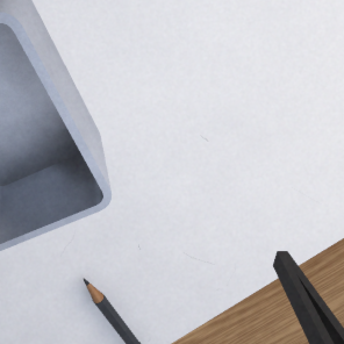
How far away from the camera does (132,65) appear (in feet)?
0.81

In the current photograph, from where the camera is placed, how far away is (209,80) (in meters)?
0.26

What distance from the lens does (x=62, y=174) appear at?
254 mm

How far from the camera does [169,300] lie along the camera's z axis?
0.35m

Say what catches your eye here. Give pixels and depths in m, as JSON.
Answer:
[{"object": "pencil", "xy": [115, 321], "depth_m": 0.343}]

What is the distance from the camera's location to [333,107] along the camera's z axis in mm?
291
